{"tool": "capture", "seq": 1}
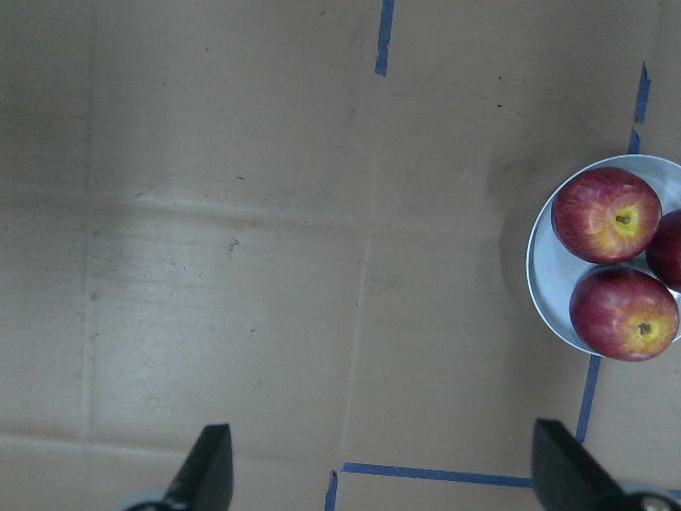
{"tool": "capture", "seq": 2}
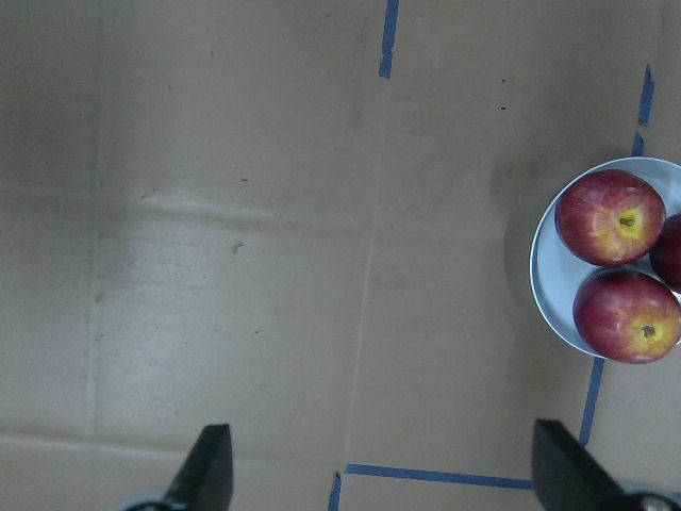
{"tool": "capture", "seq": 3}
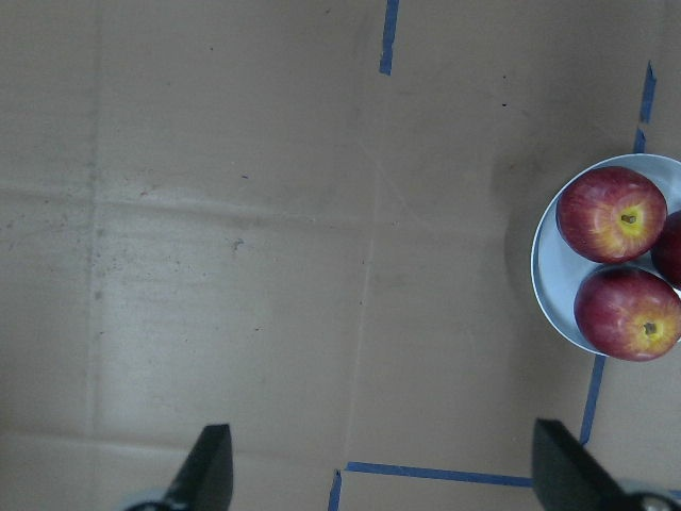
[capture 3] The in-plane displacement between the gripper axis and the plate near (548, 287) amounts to 0.178 m to the right and 0.000 m up.
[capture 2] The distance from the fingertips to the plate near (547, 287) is 0.348 m.
